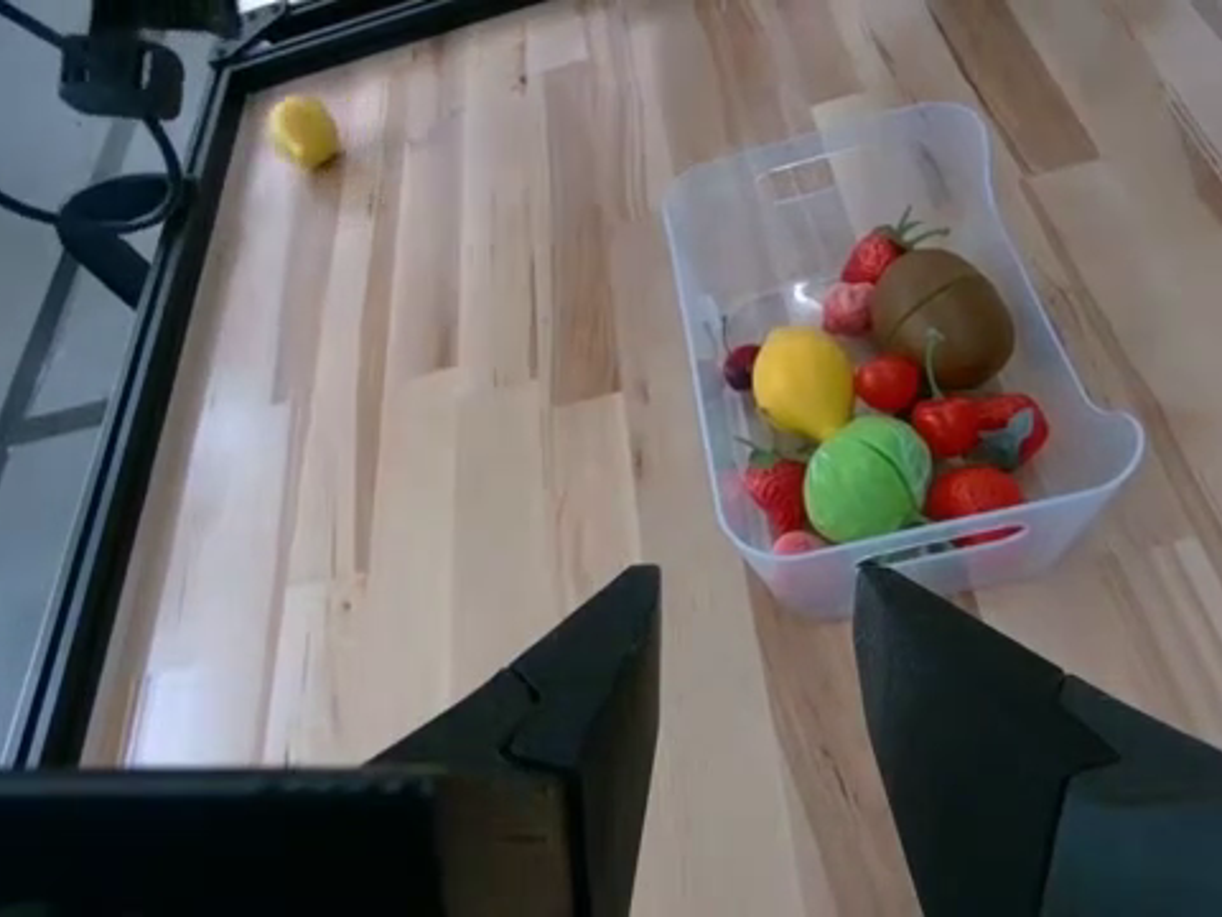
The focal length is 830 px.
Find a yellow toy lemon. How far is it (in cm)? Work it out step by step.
Location: (304, 128)
Opposite edges: (286, 96), (322, 169)
Span in pixels = √((322 - 286)² + (169 - 96)²) = 81 px
Actual span ≈ 5.1 cm
Depth = focal length × actual span / span in pixels = 830 × 5.1 / 81 = 52.3 cm
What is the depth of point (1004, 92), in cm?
45.3
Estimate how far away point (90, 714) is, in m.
0.380
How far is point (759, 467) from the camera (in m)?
0.348
